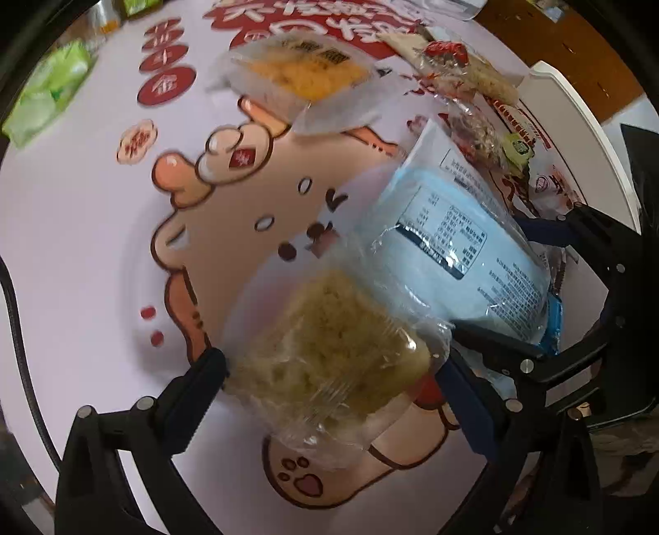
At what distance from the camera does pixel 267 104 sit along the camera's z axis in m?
0.121

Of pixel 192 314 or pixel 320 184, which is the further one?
pixel 320 184

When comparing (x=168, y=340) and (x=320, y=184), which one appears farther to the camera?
(x=320, y=184)

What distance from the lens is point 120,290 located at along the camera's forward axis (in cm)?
10.4

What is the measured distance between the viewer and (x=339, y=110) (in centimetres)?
11.7

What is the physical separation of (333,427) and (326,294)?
0.175 ft

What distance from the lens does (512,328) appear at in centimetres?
10.9

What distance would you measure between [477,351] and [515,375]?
2.5 cm

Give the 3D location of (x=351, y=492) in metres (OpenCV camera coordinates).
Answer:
(0.014, 0.124, 0.108)

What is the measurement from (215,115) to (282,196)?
0.083m

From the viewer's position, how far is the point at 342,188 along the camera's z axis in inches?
5.39

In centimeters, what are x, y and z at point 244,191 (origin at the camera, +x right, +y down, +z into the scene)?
(-4.5, -4.8, 12.6)

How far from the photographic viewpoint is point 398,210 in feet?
0.375

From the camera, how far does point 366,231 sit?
0.115m

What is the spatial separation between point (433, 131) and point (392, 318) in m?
0.128

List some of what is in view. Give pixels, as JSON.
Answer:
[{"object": "clear-wrapped pale crumbly cake", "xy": [330, 354]}]

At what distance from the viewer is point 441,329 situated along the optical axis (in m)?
0.102

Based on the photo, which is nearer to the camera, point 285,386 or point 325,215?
point 285,386
